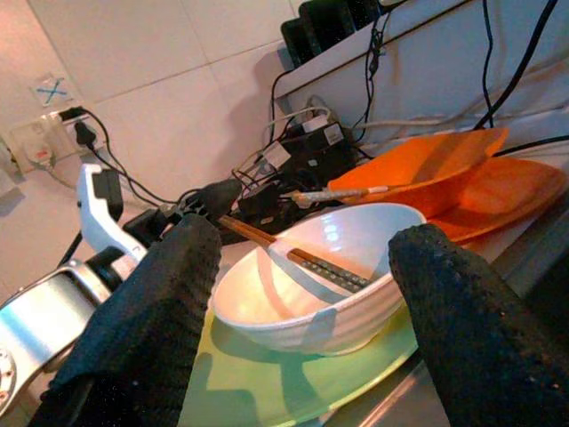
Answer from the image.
Q: Depth of the white bowl @ (310, 276) from the viewer? Answer in a sentence.
A: The estimated depth of the white bowl @ (310, 276) from the camera is 31.3 cm.
Q: camera to the spot at (492, 295) distance pls
Answer in a sentence.
A: From the lens, the spot at (492, 295) is about 6.5 cm away.
Q: Depth reading at the spot at (119, 330)? Answer in a sentence.
A: Relative to the camera, the spot at (119, 330) sits at a depth of 5.9 cm.
Q: i need the depth for the spot at (329, 297)
Answer in a sentence.
A: From where the picture was taken, the spot at (329, 297) is about 29.9 cm away.
Q: Check which of the spot at (254, 133) and the spot at (376, 377) is farther from the camera. Answer in a sentence.
A: Depth comparison of the spot at (254, 133) and the spot at (376, 377): the farther is the spot at (254, 133).
